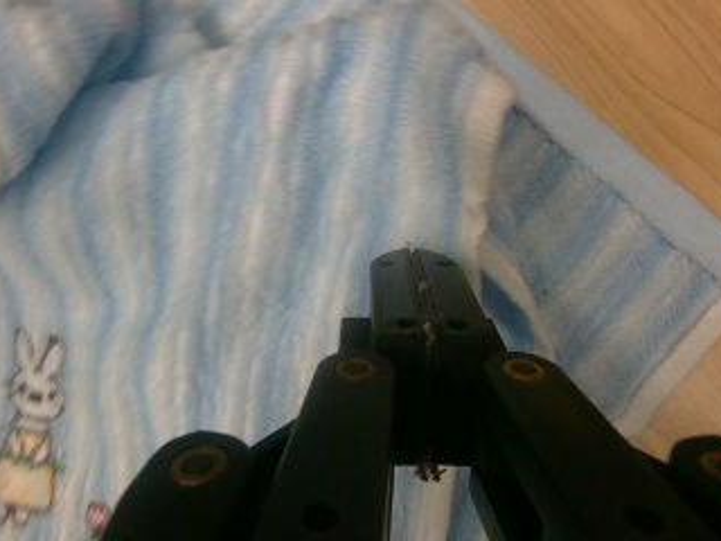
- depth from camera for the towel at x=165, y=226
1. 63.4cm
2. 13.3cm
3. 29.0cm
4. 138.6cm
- 2
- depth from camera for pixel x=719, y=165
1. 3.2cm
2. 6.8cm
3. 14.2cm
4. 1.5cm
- 3
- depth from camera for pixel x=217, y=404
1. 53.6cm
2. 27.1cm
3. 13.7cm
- 3
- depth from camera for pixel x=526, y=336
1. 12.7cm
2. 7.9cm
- 1
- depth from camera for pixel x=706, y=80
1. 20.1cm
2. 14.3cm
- 2
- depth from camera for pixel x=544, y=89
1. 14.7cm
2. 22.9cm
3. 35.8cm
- 1
